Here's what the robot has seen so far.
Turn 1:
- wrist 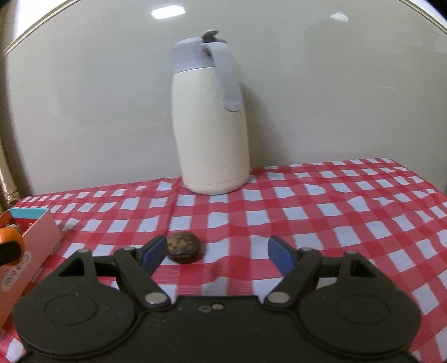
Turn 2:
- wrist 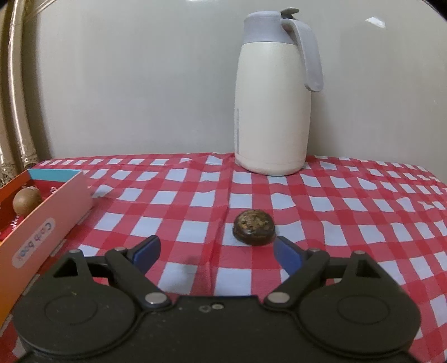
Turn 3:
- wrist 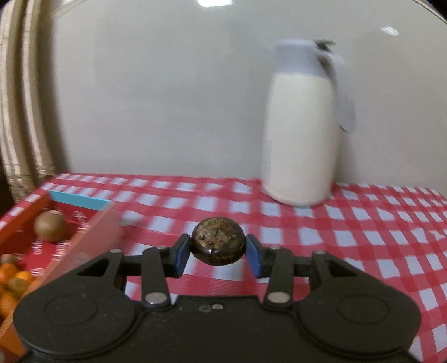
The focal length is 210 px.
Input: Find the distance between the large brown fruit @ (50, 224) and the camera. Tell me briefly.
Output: The depth is 23.3 centimeters.
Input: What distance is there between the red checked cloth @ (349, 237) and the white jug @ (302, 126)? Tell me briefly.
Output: That's roughly 17.5 centimeters.
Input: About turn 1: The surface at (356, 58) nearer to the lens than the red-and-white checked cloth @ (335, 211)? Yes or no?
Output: No.
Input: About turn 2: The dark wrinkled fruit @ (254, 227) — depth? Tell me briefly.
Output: Close to 19.4 centimeters.
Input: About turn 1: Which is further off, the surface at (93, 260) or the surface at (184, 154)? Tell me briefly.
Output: That would be the surface at (184, 154).
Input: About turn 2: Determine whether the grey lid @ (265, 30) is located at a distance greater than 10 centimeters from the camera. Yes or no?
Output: Yes.
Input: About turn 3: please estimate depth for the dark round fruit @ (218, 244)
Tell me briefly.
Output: I'd estimate 12.3 centimeters.
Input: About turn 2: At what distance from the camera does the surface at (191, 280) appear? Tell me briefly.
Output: Close to 16.6 centimeters.
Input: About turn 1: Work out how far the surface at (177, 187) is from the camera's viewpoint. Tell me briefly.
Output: Roughly 38.6 centimeters from the viewpoint.
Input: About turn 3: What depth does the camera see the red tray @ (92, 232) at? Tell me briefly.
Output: About 20.8 centimeters.
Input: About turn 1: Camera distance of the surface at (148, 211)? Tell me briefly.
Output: Looks like 32.8 centimeters.
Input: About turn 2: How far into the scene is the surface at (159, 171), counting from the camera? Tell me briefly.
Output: 35.2 centimeters, roughly.
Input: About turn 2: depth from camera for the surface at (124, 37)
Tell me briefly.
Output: I'd estimate 34.7 centimeters.
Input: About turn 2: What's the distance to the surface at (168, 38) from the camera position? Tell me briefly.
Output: It's 34.6 centimeters away.
